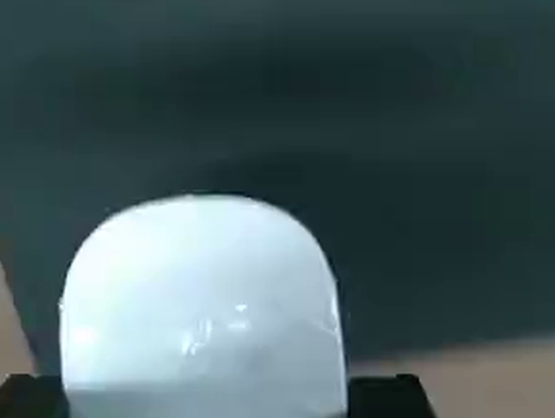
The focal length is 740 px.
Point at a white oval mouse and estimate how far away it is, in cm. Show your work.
Position in the image: (205, 378)
Edge pixels: (71, 415), (345, 404)
Apparent size = sqrt((345 - 71)**2 + (415 - 404)**2) = 274 px
True size ~ 5.1 cm
Distance = focal length * true size / apparent size = 740 * 5.1 / 274 = 13.8 cm
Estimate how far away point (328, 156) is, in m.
0.248
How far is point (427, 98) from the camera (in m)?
0.240
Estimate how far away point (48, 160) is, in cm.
25.9
